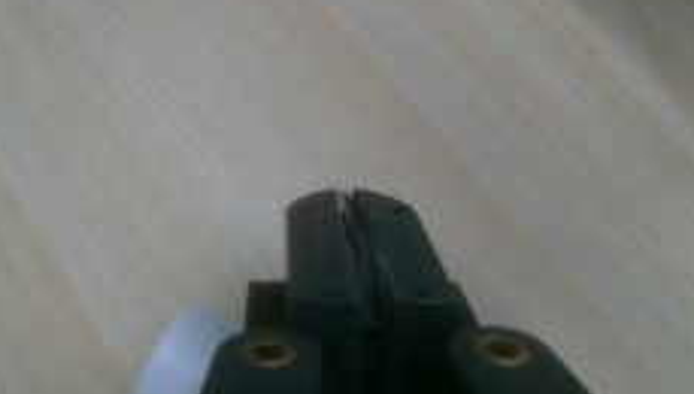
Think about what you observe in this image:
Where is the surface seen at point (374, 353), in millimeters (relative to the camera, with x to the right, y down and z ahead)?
(3, 19, 80)

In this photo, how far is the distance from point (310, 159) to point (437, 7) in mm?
52

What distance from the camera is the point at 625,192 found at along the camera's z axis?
147 millimetres

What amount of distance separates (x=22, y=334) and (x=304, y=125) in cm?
6.9

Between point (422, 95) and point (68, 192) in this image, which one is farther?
point (422, 95)

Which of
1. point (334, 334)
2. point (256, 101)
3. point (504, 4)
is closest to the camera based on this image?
point (334, 334)

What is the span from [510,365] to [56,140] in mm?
102

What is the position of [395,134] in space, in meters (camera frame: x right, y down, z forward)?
(0.010, -0.013, 0.144)

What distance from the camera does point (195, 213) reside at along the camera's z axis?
0.423 ft

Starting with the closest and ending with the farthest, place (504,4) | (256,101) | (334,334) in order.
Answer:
(334,334), (256,101), (504,4)

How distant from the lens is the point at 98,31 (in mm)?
142

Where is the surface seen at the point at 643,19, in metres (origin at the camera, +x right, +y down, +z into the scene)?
(0.072, -0.044, 0.169)

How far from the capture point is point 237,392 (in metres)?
0.063

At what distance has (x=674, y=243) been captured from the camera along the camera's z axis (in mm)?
144

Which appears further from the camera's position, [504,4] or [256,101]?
[504,4]

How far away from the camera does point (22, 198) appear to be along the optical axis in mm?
124

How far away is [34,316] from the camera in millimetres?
116

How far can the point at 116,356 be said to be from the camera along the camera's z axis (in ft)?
0.379

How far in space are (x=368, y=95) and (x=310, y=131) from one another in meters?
0.016

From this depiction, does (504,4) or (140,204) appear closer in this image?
(140,204)

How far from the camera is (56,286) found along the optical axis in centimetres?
11.9

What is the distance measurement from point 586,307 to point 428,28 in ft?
0.233

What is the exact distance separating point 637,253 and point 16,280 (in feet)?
0.406
